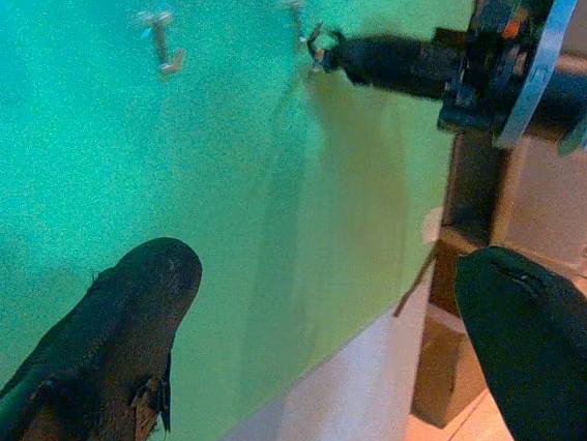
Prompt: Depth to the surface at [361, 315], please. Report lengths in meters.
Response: 0.417 meters

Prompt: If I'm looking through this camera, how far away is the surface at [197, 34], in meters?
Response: 0.202 meters

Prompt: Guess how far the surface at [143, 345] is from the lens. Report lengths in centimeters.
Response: 7.0 centimeters

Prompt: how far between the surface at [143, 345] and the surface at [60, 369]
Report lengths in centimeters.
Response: 1.6 centimeters

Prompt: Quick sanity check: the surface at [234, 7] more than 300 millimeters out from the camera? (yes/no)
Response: No

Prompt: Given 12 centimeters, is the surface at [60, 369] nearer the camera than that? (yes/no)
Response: Yes

